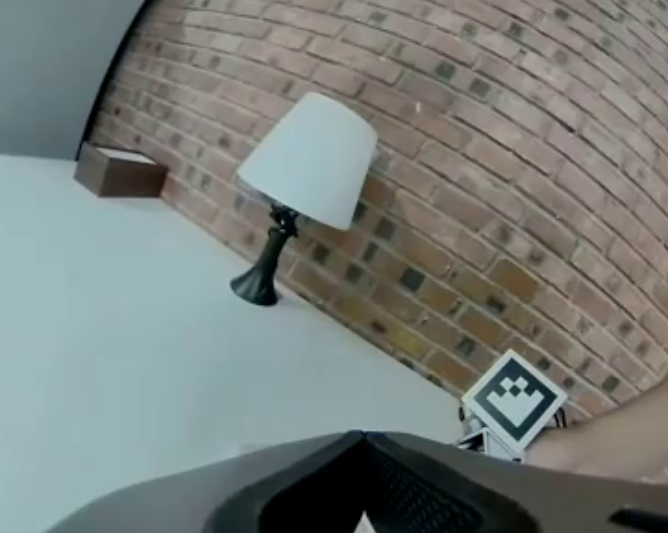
Question: Assess if point (445, 350) is at a larger distance from the camera than point (139, 115). Answer yes or no.
Answer: No.

Question: Could you figure out which of point (115, 437) and the small brown box @ (123, 173) is farther away? Answer in a sentence.
Answer: When point (115, 437) and the small brown box @ (123, 173) are compared by camera distance, the farther is the small brown box @ (123, 173).

Question: Between point (445, 350) and the small brown box @ (123, 173), what's the distance? (Unit: centimetres) Answer in a sentence.
Answer: Measured in 3D, the distance from point (445, 350) to the small brown box @ (123, 173) is 85.3 cm.

Question: Depth to point (378, 210), please. (Unit: centimetres) Answer in a sentence.
Answer: The depth of point (378, 210) is 56.8 cm.

Question: Which is more close to camera, point (593, 184) or point (343, 52)? Answer in a sentence.
Answer: In this photo, of point (593, 184) and point (343, 52), the one closer to the camera is point (593, 184).

Question: Tell me the distance between the camera and point (276, 260). (Unit: centimetres) Answer in a sentence.
Answer: From the viewpoint of this photo, point (276, 260) is 52.3 cm away.

